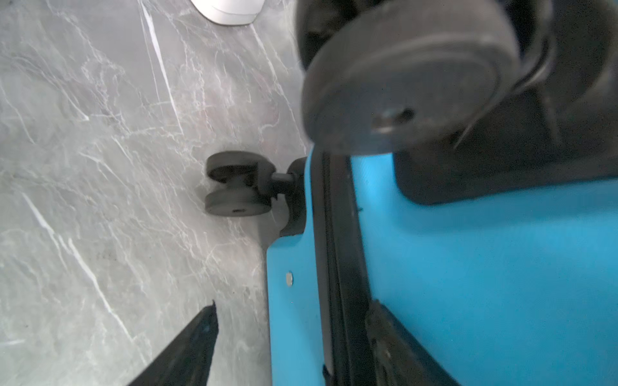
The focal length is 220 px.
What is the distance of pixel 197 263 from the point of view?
0.195 meters

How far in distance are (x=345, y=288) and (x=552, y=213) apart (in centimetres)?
7.3

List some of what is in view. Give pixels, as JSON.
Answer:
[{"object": "shell", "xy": [468, 267]}]

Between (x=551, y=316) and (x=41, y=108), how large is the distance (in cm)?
30.3

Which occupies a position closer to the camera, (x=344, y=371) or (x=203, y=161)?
(x=344, y=371)

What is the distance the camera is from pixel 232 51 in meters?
0.262

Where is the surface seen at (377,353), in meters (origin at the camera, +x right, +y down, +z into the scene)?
(0.033, 0.060, 0.087)

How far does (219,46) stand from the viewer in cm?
25.4

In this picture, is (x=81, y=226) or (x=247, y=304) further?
(x=247, y=304)

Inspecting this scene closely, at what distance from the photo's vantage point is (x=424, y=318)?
3.31 inches

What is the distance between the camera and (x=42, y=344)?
5.54 inches

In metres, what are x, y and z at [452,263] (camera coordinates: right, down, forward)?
(0.058, 0.024, 0.080)

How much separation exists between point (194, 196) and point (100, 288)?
0.092 meters

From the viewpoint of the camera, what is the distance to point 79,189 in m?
0.166

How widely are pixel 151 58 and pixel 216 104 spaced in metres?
0.069

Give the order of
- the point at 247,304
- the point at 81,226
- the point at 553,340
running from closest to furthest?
the point at 553,340
the point at 81,226
the point at 247,304

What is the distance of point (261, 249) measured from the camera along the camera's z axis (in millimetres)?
227

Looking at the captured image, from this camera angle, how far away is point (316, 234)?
11.6 centimetres
